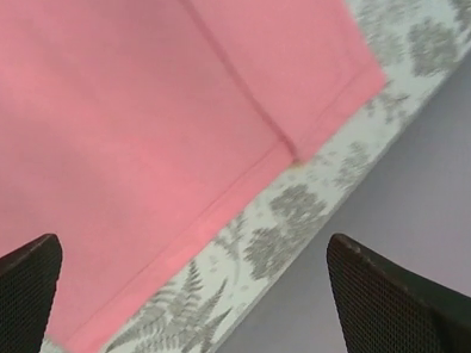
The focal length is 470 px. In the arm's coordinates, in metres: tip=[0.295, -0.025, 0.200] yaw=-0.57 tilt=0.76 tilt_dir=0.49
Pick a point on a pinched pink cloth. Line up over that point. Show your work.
Pinched pink cloth: at (93, 64)
Where the gripper would land: (76, 148)
Error right in the image ≈ 0.014 m
Error up in the image ≈ 0.055 m
Image right, in the arm's axes = (cos(yaw), sin(yaw)) = (cos(-0.57), sin(-0.57)) = (0.842, -0.540)
Image up, in the arm's axes = (-sin(yaw), cos(yaw)) = (0.540, 0.842)
Move = error right × image right + error up × image up = 0.014 × (0.842, -0.540) + 0.055 × (0.540, 0.842) = (0.041, 0.039) m
Goal = tip + move = (0.295, -0.025) + (0.041, 0.039) = (0.336, 0.014) m
Length of the move = √(0.041² + 0.039²) = 0.057 m
Lined up to begin with (within 0.02 m)? 0.057 ≥ 0.02, so no
